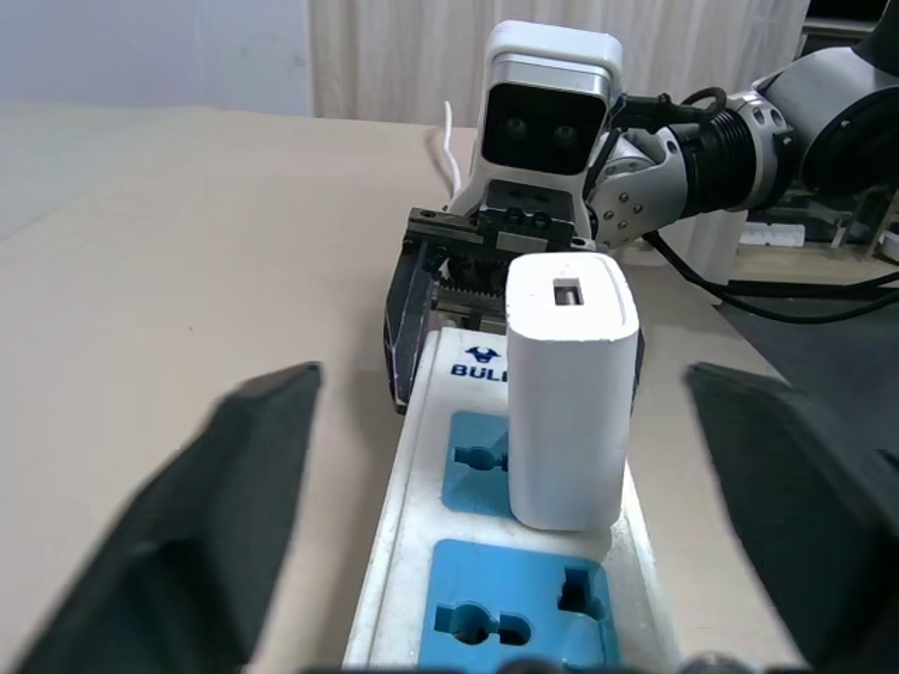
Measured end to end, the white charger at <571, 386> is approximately 60 mm.
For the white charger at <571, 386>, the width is 24 mm.
